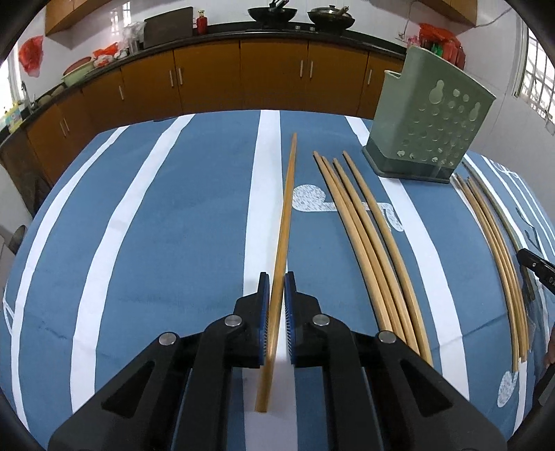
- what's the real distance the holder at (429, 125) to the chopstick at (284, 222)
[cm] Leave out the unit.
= 17.4
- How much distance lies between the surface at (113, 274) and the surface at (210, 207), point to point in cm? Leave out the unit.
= 9.7
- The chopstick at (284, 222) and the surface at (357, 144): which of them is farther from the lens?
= surface at (357, 144)
